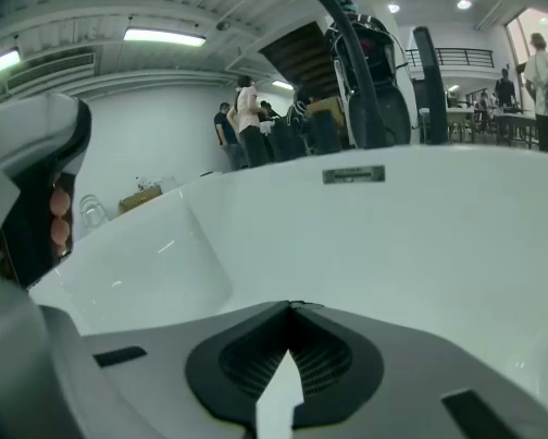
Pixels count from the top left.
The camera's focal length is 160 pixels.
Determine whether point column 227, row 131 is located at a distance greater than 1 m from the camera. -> Yes.
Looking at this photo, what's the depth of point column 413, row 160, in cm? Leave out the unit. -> 18.3
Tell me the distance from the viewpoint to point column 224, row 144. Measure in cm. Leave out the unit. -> 299.1
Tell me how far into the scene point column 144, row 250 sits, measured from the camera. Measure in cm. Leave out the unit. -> 56.8
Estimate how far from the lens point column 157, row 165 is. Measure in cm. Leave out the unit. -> 259.5
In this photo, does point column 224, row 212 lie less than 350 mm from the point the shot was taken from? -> No.
